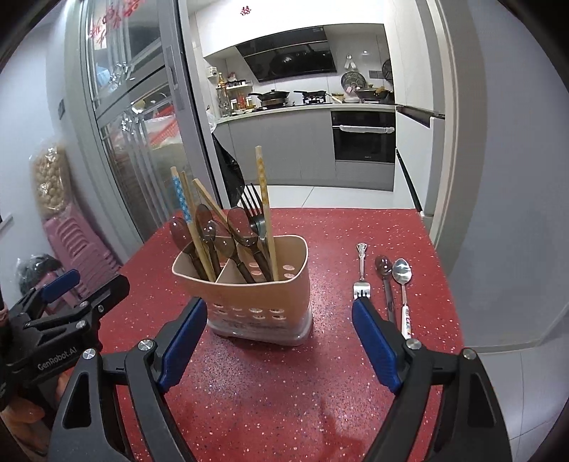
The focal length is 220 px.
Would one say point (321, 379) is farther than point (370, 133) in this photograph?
No

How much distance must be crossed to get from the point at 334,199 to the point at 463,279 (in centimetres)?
145.4

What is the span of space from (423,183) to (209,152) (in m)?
0.64

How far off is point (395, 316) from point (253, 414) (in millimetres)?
233

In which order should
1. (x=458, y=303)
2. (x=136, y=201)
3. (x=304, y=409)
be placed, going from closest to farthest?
(x=304, y=409) < (x=458, y=303) < (x=136, y=201)

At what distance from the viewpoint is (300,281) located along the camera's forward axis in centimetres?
20.8

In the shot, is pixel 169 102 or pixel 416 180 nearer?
pixel 169 102

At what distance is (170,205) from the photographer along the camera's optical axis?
32.72 inches

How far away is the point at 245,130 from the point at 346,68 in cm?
123.9

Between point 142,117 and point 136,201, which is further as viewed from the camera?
point 136,201

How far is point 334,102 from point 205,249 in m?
2.00

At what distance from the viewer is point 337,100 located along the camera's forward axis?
1.61 meters

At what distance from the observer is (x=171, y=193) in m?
0.81

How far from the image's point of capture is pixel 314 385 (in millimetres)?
222

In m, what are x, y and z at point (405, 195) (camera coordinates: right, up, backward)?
(0.558, 0.207, -0.833)

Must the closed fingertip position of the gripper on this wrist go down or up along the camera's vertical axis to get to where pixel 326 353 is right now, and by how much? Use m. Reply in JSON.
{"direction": "down", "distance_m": 0.109}

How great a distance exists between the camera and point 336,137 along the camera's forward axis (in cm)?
166.2

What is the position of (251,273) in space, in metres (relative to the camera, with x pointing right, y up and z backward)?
(-0.034, -0.039, -0.271)

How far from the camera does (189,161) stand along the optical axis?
23.53 inches

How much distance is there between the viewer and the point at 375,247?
406mm

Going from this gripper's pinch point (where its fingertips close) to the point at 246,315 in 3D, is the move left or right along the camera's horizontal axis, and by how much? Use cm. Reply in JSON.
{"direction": "left", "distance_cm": 3.9}

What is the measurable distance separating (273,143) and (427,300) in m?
1.97

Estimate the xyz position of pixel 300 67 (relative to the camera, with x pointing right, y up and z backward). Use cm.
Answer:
(22.5, 181.6, -172.3)

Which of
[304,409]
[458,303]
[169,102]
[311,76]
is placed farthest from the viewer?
[311,76]

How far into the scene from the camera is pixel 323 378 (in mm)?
228

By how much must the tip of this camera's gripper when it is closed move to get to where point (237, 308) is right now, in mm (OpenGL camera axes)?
(-49, -39, -113)

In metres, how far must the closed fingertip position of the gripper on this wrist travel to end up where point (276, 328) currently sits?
0.14
